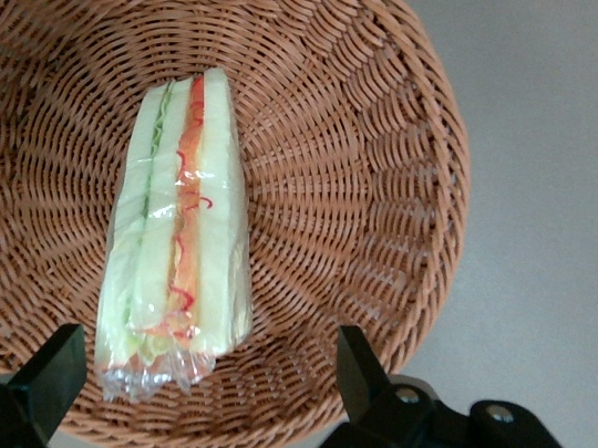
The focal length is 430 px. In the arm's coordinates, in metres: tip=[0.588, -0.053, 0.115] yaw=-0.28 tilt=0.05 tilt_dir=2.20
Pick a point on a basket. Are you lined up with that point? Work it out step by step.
Basket: at (35, 66)
Spot straight below the gripper: (214, 331)
Error right in the image ≈ -0.110 m
Error up in the image ≈ 0.114 m
Image right, in the arm's axes = (cos(yaw), sin(yaw)) = (cos(-0.28), sin(-0.28)) = (0.961, -0.276)
Image up, in the arm's axes = (-sin(yaw), cos(yaw)) = (0.276, 0.961)
Move = error right × image right + error up × image up = -0.110 × (0.961, -0.276) + 0.114 × (0.276, 0.961) = (-0.074, 0.140) m
Goal = tip + move = (0.588, -0.053) + (-0.074, 0.140) = (0.514, 0.087) m
Distance to move = √((-0.074)² + 0.140²) = 0.158 m
Lined up (within 0.02 m)? 0.158 ≥ 0.02, so no
